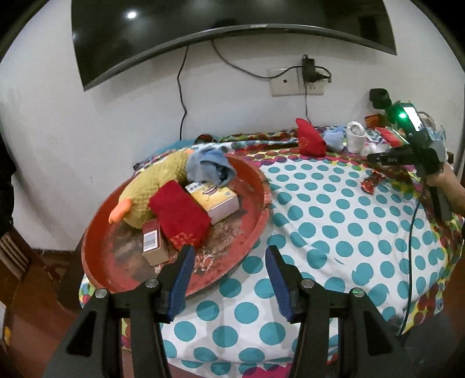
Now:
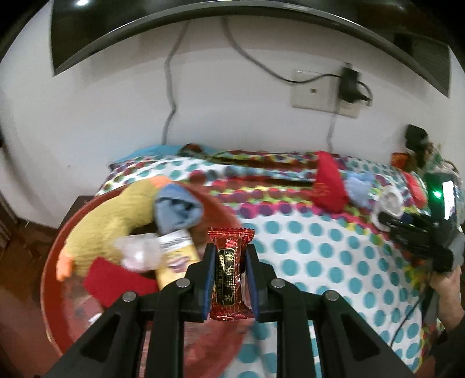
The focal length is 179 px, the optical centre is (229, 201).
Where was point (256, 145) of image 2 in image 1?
[252, 130]
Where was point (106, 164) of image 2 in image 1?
[130, 166]
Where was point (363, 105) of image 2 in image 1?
[325, 82]
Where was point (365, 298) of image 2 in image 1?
[359, 199]
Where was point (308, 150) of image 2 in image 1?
[293, 127]
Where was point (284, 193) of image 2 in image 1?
[279, 153]
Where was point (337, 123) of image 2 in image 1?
[309, 102]
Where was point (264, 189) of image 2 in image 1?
[264, 153]
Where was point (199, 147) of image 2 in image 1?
[209, 136]
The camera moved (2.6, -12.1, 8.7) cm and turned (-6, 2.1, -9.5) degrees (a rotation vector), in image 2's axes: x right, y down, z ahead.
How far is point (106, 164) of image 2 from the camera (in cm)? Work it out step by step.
Match in image 1: (130, 166)
Lens distortion: too large to triangulate
Depth ≈ 44.7 cm
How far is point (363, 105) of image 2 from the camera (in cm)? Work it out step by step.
Match in image 1: (325, 82)
Lens distortion: too large to triangulate
Depth ≈ 28.0 cm
